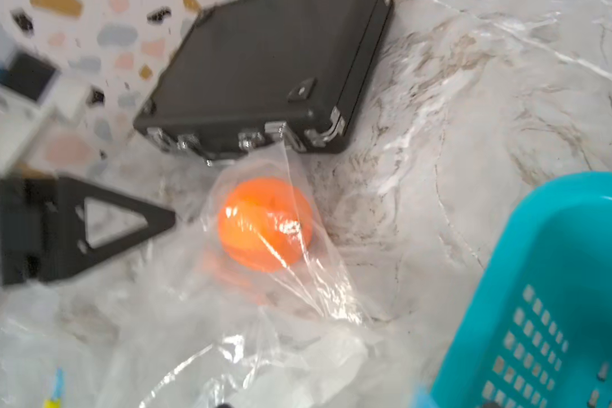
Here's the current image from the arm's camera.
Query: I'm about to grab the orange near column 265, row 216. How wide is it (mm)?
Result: about 78 mm
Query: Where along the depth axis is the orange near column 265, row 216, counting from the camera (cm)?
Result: about 30.8 cm
